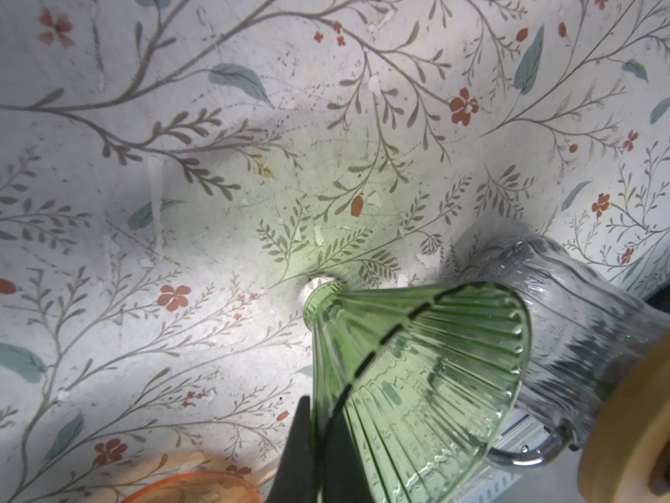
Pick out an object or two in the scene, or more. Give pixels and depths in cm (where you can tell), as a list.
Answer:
- dripper (415, 357)
- carafe (568, 331): 14.9 cm

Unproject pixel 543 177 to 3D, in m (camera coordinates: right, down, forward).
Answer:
(0.143, -0.047, 0.204)

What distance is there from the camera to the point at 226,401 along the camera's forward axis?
0.521 feet

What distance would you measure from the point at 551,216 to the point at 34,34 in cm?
29.6

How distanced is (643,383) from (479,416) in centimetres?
5.6

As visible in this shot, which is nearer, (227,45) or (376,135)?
(227,45)

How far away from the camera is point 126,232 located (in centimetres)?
11.6

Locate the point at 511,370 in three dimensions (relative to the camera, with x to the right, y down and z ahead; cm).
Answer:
(7.0, 4.4, 11.7)

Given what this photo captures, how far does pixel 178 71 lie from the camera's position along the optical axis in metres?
0.11

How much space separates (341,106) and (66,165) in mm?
117

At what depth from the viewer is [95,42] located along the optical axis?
9.5 cm

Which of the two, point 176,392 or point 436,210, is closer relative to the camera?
point 176,392

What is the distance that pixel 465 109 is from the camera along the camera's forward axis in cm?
16.4

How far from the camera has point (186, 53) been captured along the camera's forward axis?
107 mm

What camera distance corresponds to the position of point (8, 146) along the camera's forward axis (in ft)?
0.31

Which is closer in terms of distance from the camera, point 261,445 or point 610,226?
point 261,445

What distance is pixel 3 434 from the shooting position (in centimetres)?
11.9

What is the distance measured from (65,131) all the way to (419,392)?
18.0cm
